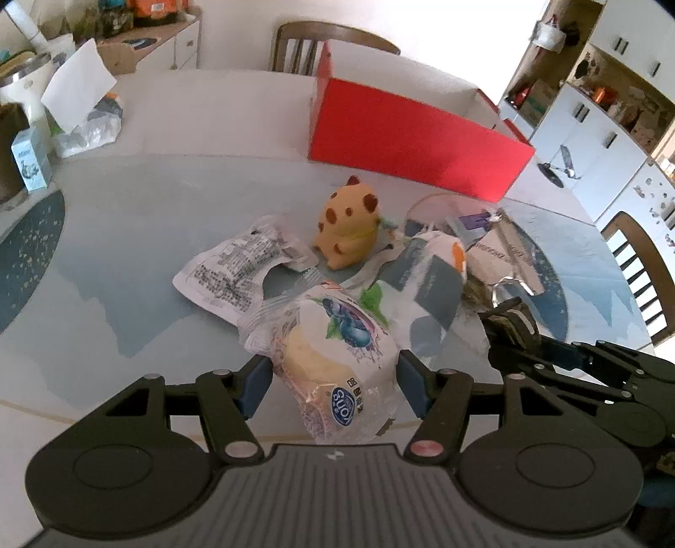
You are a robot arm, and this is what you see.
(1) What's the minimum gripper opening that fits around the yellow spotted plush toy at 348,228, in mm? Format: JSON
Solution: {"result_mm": 46}
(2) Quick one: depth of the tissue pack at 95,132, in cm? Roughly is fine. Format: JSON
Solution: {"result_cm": 27}
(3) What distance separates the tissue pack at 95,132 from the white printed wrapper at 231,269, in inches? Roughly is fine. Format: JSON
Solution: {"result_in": 11}
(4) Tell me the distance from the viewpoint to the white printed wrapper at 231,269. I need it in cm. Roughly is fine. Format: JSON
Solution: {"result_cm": 23}
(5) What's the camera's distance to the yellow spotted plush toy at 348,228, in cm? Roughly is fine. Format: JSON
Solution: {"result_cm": 23}
